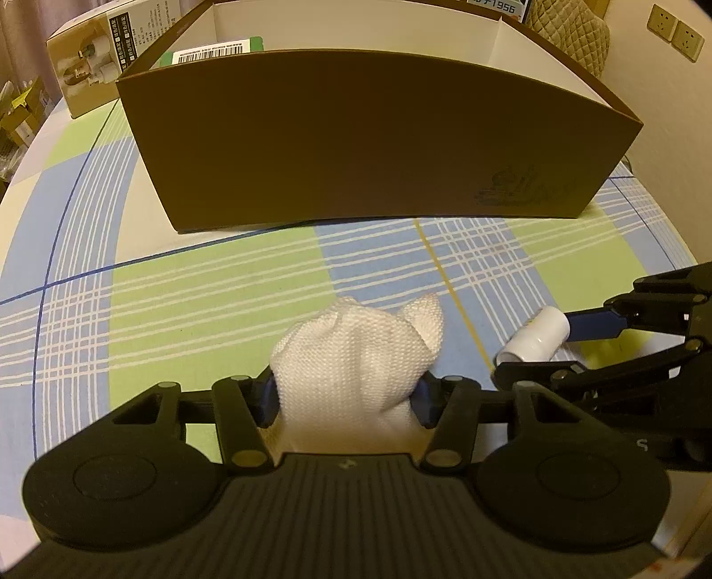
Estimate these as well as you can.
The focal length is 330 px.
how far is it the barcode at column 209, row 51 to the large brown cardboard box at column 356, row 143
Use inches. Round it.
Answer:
4 inches
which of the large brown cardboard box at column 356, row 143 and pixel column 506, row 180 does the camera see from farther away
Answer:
pixel column 506, row 180
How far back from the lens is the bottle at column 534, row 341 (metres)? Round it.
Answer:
0.16 metres
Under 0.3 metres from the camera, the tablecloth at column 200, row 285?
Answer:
yes
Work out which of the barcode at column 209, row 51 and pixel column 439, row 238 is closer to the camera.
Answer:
the barcode at column 209, row 51
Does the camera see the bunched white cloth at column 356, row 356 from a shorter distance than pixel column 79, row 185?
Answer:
yes
